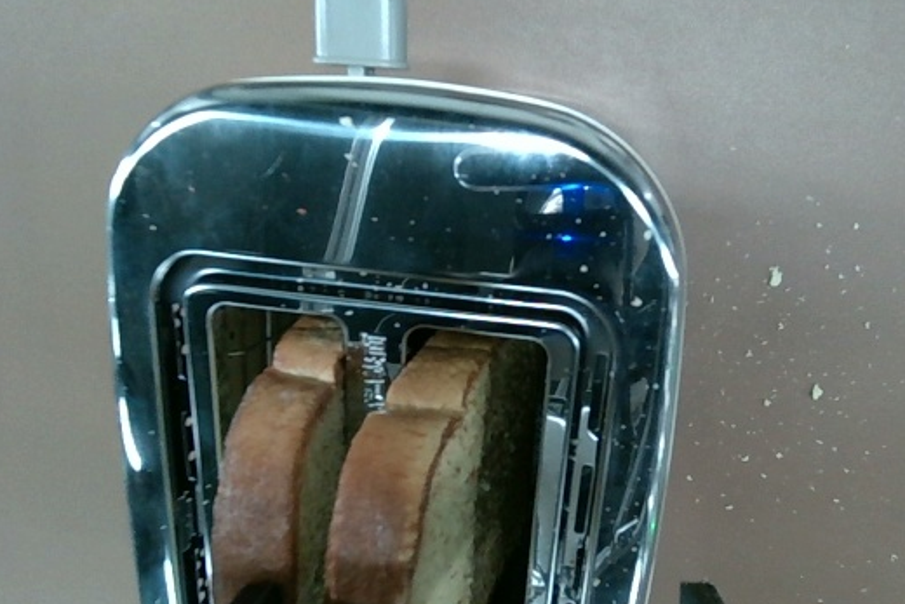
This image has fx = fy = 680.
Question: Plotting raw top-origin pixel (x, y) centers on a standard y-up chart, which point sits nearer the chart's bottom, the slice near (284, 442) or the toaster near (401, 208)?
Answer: The toaster.

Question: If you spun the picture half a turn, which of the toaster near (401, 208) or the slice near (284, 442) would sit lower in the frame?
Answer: The toaster.

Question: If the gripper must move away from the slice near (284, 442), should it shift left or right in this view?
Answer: Right.

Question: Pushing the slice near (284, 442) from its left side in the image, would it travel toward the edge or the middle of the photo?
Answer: The middle.

